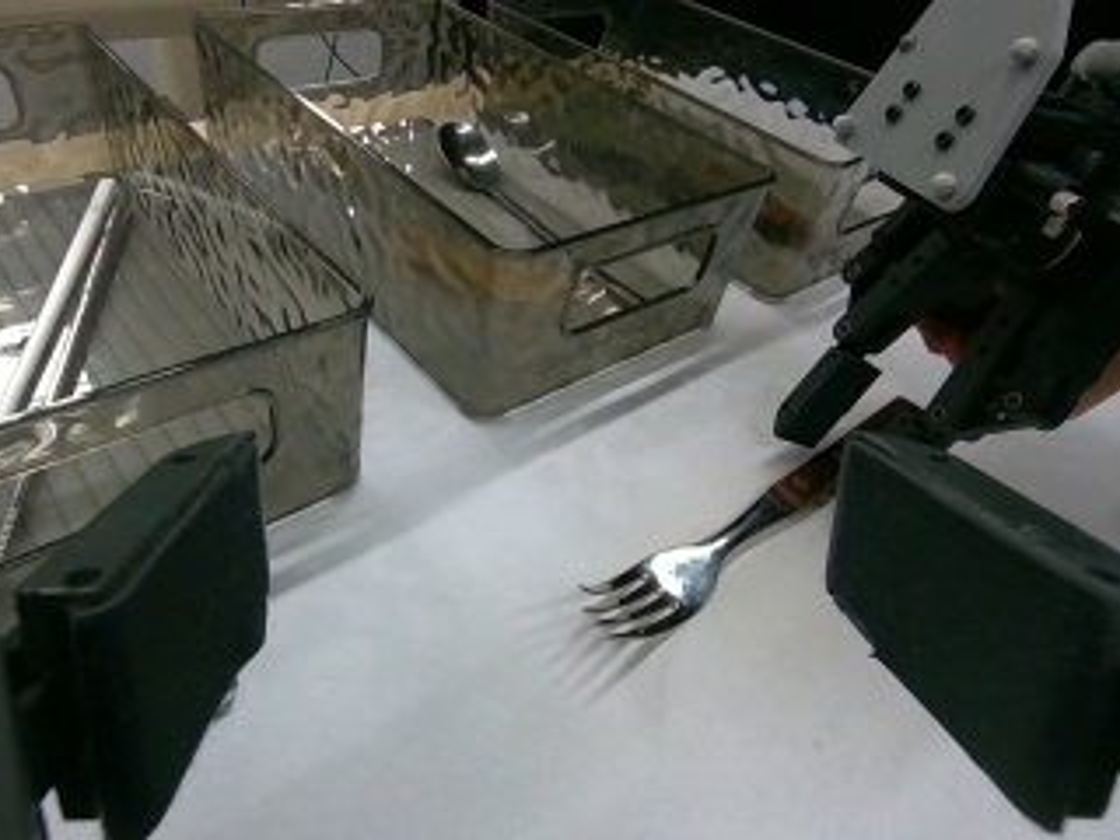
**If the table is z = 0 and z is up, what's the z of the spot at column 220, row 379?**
69 millimetres

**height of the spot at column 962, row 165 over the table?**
131 millimetres

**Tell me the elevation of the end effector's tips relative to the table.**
121 millimetres

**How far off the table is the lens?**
201 millimetres

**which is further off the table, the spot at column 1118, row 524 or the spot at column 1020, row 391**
the spot at column 1020, row 391

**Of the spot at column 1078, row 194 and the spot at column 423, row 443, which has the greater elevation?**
the spot at column 1078, row 194

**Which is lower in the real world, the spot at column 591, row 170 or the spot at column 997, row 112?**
the spot at column 591, row 170

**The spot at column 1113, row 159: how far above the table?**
138 millimetres

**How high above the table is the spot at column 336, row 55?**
48 millimetres

